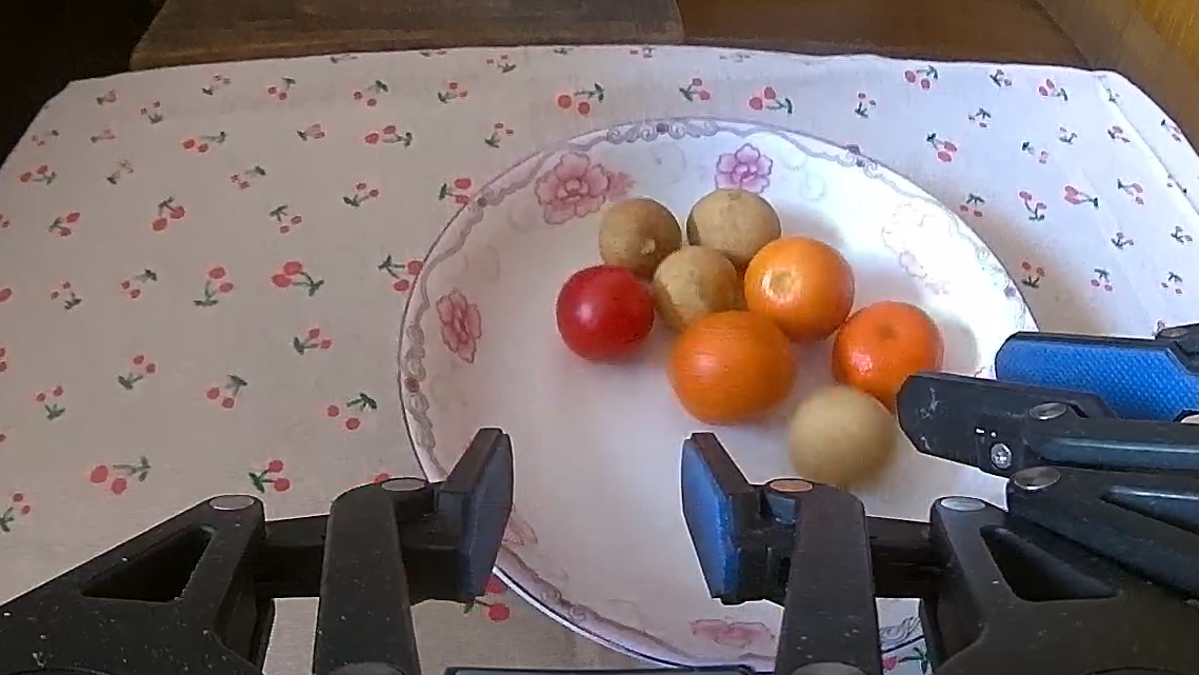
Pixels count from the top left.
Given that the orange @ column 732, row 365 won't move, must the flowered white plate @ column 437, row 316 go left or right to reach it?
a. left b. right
b
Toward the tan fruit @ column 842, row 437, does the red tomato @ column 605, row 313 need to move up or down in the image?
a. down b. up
a
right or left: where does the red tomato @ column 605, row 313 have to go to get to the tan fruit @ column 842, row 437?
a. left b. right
b
